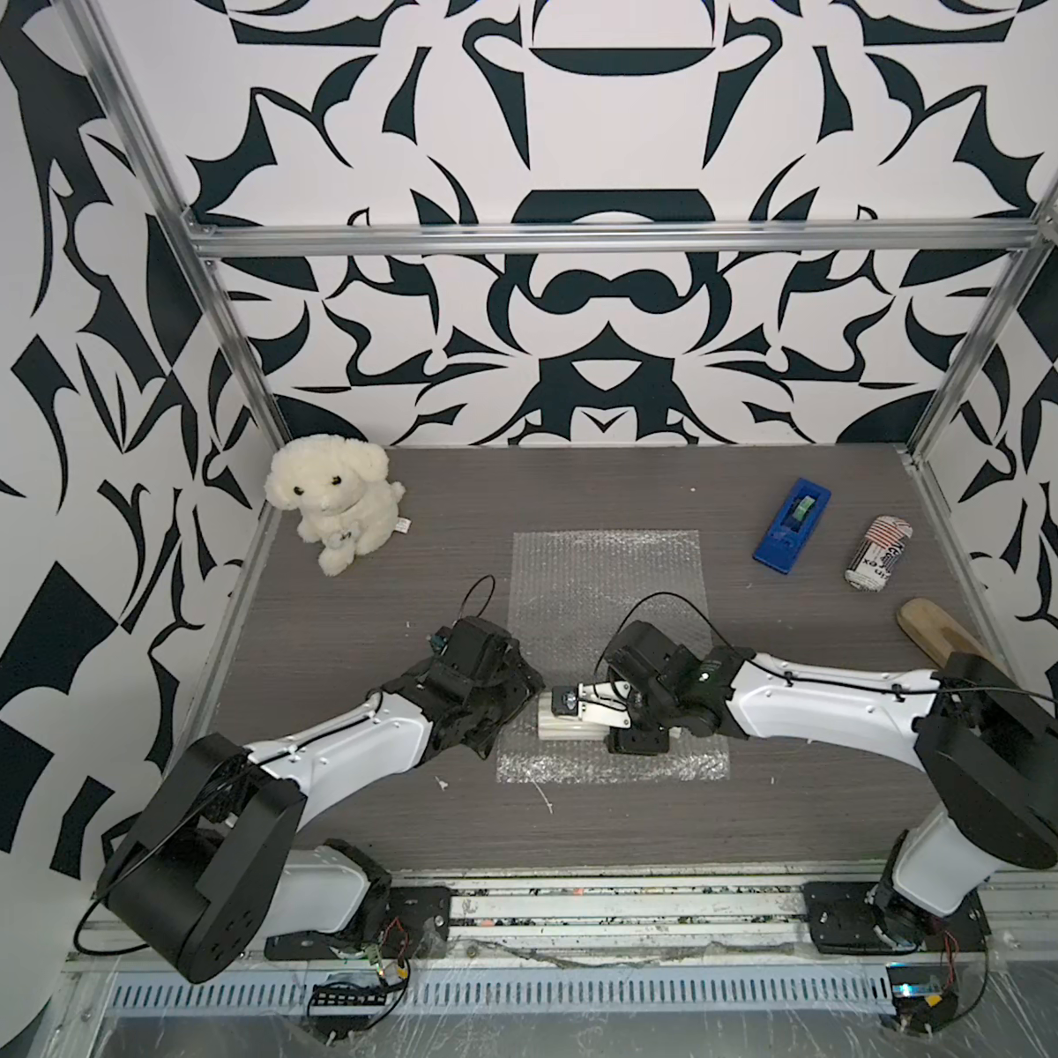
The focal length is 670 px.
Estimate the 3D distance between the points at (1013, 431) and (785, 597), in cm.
42.9
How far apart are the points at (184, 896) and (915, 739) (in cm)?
49.9
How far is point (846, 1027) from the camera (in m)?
0.697
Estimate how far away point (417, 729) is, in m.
0.609
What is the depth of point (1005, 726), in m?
0.505
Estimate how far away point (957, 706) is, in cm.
50.9
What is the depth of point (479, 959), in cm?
73.6
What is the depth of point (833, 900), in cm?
76.4
